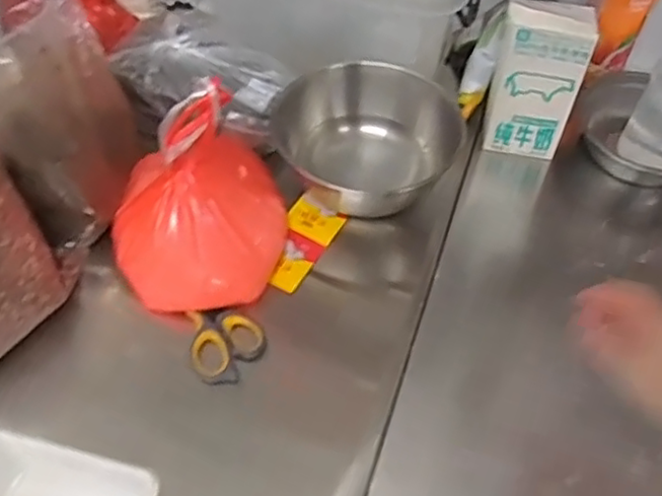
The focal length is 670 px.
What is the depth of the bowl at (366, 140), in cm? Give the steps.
Edges: (270, 133), (464, 133)
Real size ≈ 23.3 cm
Apparent size = 464 - 270 = 194 px
Distance from the camera = focal length * real size / apparent size = 670 * 23.3 / 194 = 80.5 cm
